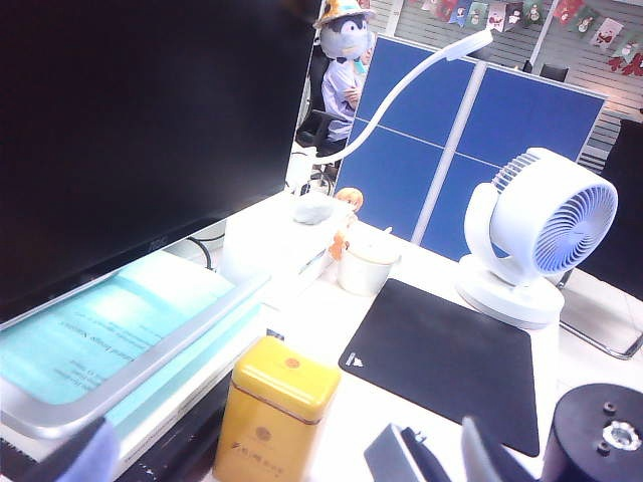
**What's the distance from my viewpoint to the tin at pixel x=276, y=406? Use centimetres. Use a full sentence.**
The estimated depth of the tin at pixel x=276, y=406 from the camera is 37.4 centimetres.

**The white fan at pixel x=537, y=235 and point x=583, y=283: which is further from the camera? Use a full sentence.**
Between the white fan at pixel x=537, y=235 and point x=583, y=283, the object deeper in the scene is point x=583, y=283.

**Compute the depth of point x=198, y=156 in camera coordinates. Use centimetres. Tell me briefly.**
Point x=198, y=156 appears at a camera distance of 42.9 centimetres.

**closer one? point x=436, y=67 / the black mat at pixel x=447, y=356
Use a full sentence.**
Comparing how far point x=436, y=67 and the black mat at pixel x=447, y=356 are from the camera, the nearer is the black mat at pixel x=447, y=356.

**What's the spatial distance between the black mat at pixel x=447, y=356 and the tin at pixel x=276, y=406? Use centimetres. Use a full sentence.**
The estimated distance from the tin at pixel x=276, y=406 to the black mat at pixel x=447, y=356 is 39.4 centimetres.

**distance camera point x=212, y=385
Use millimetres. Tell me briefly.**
Point x=212, y=385 appears at a camera distance of 460 millimetres.

